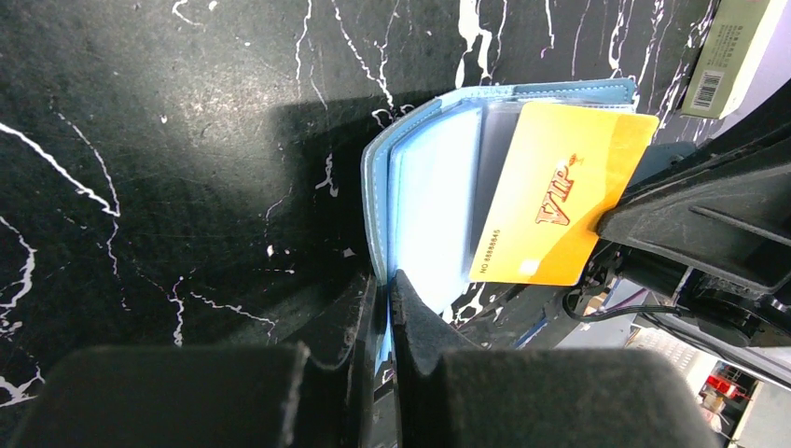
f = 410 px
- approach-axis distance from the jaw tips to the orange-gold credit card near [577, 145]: 0.045 m
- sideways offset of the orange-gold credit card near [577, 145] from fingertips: right 0.077 m
